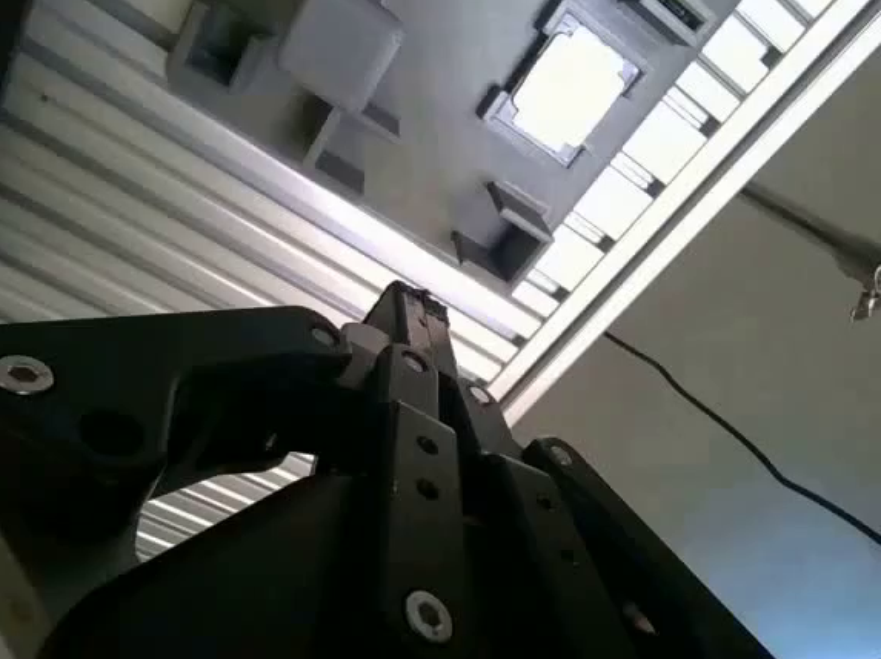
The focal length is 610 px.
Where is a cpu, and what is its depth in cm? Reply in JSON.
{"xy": [569, 89], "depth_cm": 29.0}
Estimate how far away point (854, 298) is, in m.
1.314
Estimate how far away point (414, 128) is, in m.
0.313
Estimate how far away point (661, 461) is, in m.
1.560
